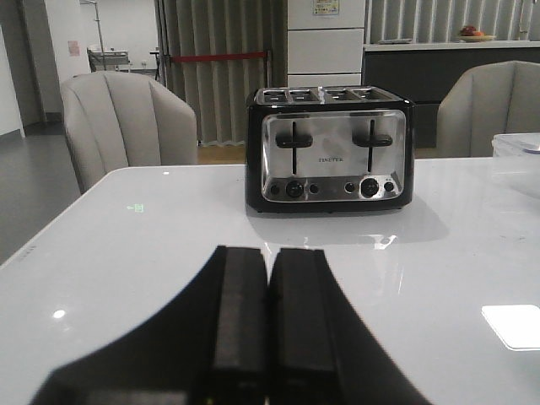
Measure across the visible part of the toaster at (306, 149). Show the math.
Actual span ≈ 24.9 cm
Endpoints: (246, 150), (412, 148)
Span in pixels = √((412 − 246)² + (150 − 148)²) = 166 px
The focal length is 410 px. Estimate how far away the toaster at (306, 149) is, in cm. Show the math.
Depth = focal length × actual span / span in pixels = 410 × 24.9 / 166 = 61.5 cm
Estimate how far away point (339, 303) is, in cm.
9.0
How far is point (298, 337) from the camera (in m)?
0.077
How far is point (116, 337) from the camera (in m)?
0.394
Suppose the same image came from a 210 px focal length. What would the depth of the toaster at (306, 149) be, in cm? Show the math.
Depth = focal length × actual span / span in pixels = 210 × 24.9 / 166 = 31.5 cm
